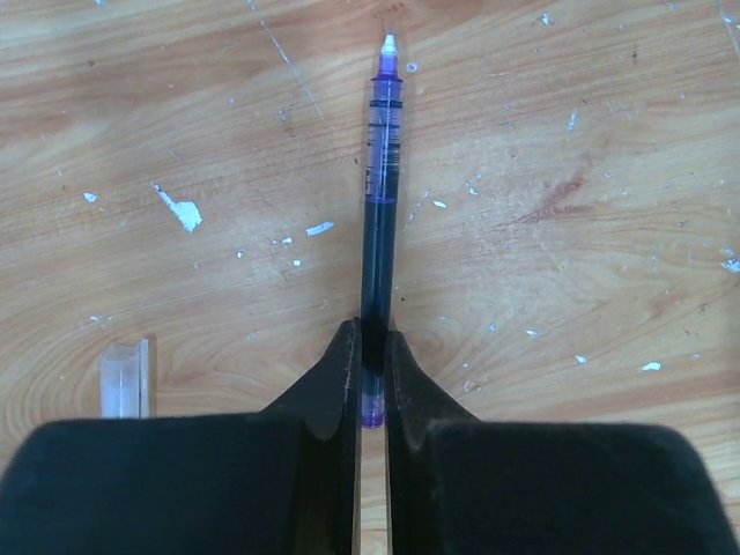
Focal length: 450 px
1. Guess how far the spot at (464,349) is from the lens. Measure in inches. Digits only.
6.1
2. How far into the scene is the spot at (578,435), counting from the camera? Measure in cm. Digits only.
3.4
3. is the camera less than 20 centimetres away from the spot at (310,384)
yes
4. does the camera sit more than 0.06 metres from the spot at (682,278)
yes
